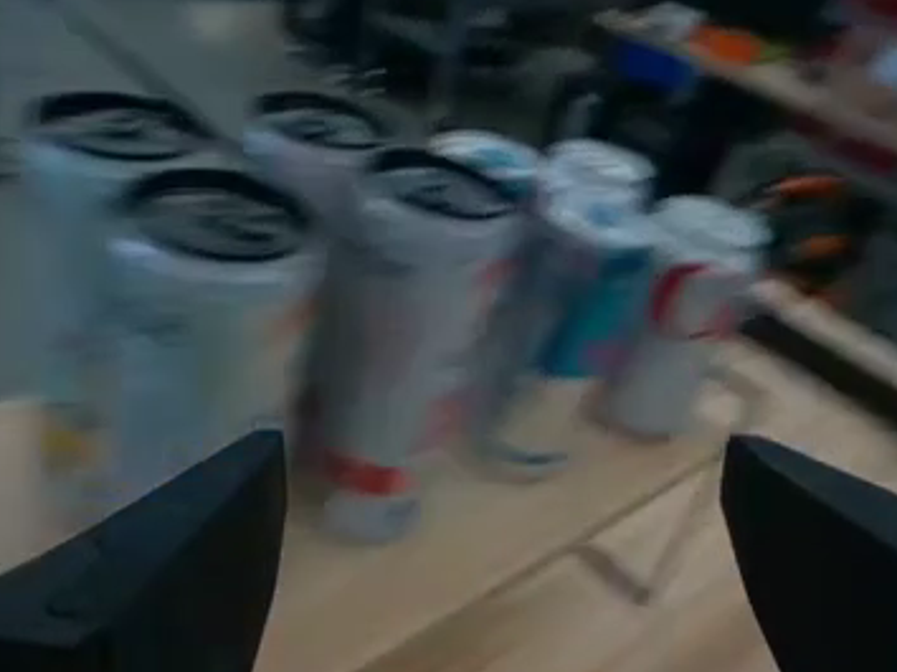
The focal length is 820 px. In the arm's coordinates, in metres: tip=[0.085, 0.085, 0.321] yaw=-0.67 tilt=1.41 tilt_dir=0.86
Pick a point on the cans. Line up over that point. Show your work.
Cans: at (371, 305)
Where the gripper would land: below the picture
Error right in the picture ≈ -0.024 m
Error up in the picture ≈ 0.169 m
Picture right, in the arm's axes = (cos(yaw), sin(yaw)) = (cos(-0.67), sin(-0.67)) = (0.784, -0.621)
Picture up, in the arm's axes = (-sin(yaw), cos(yaw)) = (0.621, 0.784)
Move = error right · picture right + error up · picture up = -0.024 · (0.784, -0.621) + 0.169 · (0.621, 0.784) = (0.086, 0.147) m
Goal = tip + move = (0.085, 0.085) + (0.086, 0.147) = (0.171, 0.232) m
Length of the move = √(0.086² + 0.147²) = 0.170 m
Lined up already (within 0.02 m)? 0.170 ≥ 0.02, so no
